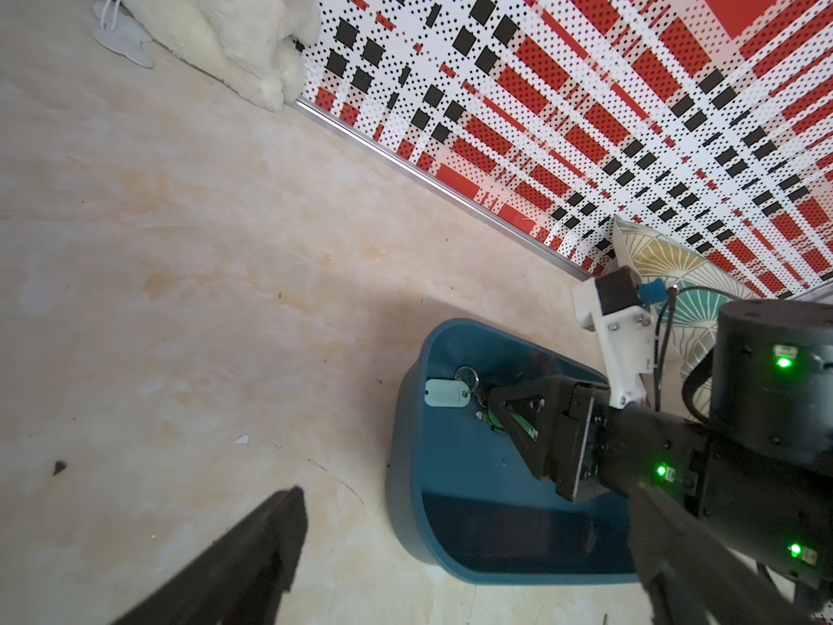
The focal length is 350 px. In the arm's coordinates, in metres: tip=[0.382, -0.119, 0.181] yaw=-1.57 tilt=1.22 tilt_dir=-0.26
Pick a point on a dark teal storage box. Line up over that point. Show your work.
Dark teal storage box: at (484, 522)
Where the gripper would land: (298, 559)
Gap right in the picture: about 0.137 m
Gap up in the picture: about 0.030 m
Picture right, in the arm's axes = (cos(yaw), sin(yaw)) = (cos(-1.57), sin(-1.57)) = (0.001, -1.000)
Picture up, in the arm's axes = (-sin(yaw), cos(yaw)) = (1.000, 0.001)
Move = gap right * picture right + gap up * picture up = 0.137 * (0.001, -1.000) + 0.030 * (1.000, 0.001) = (0.030, -0.137) m
Goal = tip + move = (0.382, -0.119) + (0.030, -0.137) = (0.412, -0.256) m
Distance to move = sqrt(0.030^2 + (-0.137)^2) = 0.140 m
Lined up before the move (within 0.02 m)? 0.140 >= 0.02, so no
